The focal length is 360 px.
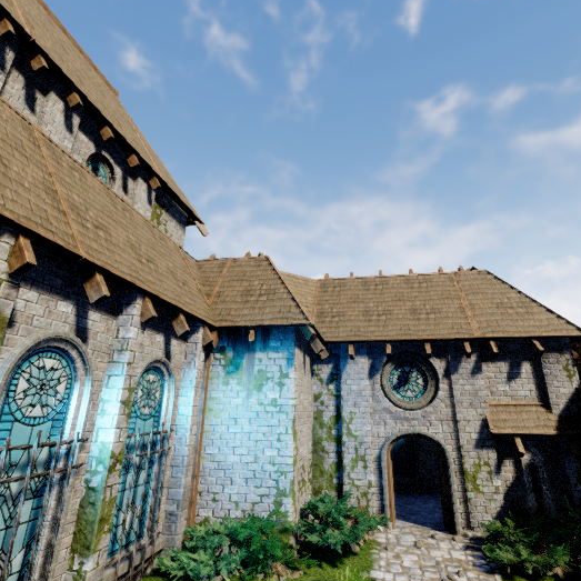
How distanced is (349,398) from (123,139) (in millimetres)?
11781

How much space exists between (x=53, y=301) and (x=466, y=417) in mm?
12058

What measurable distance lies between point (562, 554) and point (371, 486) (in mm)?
5039

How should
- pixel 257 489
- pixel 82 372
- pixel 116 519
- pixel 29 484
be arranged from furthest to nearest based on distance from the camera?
pixel 257 489 → pixel 116 519 → pixel 82 372 → pixel 29 484

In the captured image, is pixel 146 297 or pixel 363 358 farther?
pixel 363 358

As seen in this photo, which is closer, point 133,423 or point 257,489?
point 133,423

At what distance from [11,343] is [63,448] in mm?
2128

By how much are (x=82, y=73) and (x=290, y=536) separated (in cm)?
1573

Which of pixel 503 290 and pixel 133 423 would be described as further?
pixel 503 290

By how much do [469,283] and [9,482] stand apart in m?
14.8

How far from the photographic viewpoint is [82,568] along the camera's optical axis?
6.32 metres

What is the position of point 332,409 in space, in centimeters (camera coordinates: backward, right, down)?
(-1304, 156, 427)

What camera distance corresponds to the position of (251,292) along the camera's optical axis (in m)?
12.2

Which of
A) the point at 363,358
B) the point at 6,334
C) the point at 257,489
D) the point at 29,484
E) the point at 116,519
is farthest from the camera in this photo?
the point at 363,358

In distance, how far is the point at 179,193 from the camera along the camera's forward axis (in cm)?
1603

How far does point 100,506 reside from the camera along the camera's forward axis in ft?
21.6

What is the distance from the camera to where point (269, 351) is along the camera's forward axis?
11.1 metres

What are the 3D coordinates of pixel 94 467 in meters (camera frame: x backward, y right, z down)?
(-6.81, -3.56, 3.21)

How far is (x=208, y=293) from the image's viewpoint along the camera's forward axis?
1260cm

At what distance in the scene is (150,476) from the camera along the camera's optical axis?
8.84m

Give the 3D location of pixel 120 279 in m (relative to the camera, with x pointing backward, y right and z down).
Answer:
(-7.03, -3.29, -0.23)

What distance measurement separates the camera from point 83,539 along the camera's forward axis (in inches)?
254

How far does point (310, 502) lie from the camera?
417 inches
